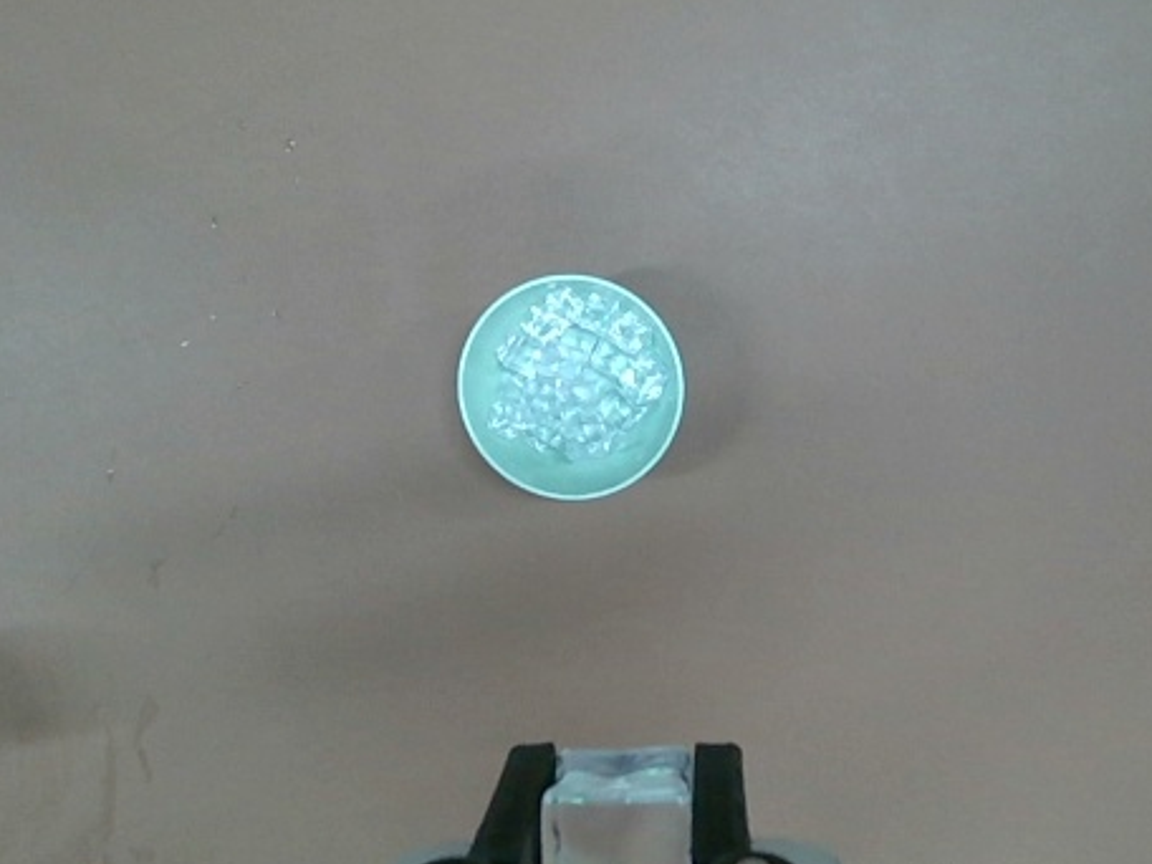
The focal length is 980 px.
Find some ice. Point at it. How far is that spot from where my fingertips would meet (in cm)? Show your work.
Where the fingertips would meet: pixel (623, 797), depth ≈ 16.4 cm
Ice: pixel (569, 372), depth ≈ 59.9 cm
Forward = object depth - fingertip depth = 59.9 - 16.4 = 43.5 cm
Right of the fingertips ≈ -6.1 cm
Down from the fingertips ≈ -10.2 cm
Straight-line distance = √(forward² + right² + down²) = √(43.5² + (-6.1)² + (-10.2)²) = 45.1 cm
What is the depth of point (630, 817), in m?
0.14
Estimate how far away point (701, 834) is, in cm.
12.8
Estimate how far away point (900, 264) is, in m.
0.61
